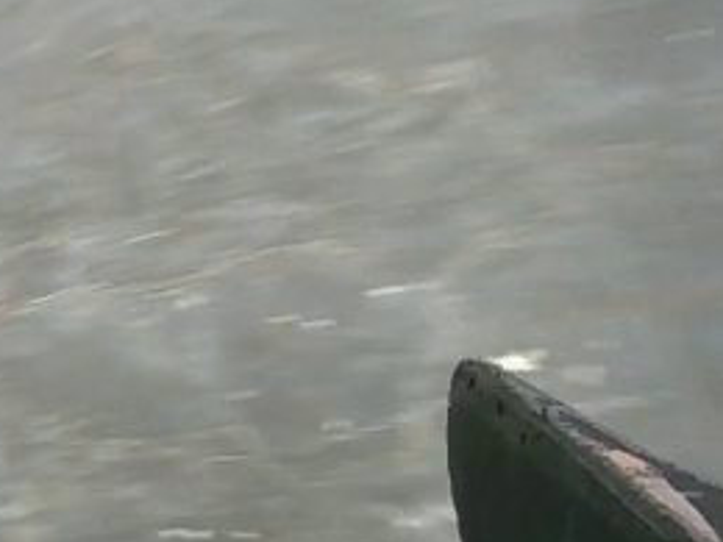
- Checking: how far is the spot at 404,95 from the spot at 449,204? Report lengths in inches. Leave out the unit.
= 1.7
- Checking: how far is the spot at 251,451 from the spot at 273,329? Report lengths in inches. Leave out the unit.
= 1.6
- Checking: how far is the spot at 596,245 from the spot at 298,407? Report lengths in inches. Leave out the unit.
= 4.8
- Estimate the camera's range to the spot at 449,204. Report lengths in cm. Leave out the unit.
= 41.5
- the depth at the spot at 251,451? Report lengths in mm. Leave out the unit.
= 361
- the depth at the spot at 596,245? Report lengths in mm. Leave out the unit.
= 425
